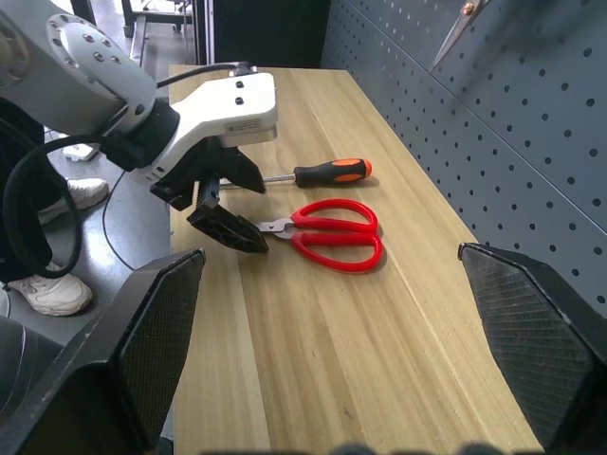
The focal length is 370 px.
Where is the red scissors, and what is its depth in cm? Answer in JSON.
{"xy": [357, 234], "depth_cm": 34.4}
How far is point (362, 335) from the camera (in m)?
0.275
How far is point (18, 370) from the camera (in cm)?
28.8
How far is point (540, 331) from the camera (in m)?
0.070
